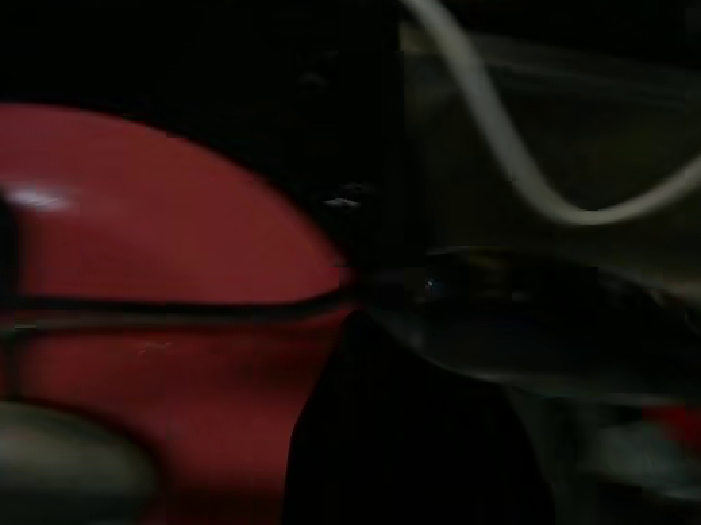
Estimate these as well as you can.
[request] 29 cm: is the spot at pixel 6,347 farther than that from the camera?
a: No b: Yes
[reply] a
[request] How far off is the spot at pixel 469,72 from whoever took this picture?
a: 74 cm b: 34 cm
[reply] b
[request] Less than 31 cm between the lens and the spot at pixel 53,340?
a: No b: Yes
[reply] b
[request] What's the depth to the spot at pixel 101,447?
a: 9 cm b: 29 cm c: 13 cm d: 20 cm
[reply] c
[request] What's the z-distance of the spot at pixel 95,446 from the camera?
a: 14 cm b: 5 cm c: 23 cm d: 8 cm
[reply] a
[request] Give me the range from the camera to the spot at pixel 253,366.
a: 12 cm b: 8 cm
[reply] a
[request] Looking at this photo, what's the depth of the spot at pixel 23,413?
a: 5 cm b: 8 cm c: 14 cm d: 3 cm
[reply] c
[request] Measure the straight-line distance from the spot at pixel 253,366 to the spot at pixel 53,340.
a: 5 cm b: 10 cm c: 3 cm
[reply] a
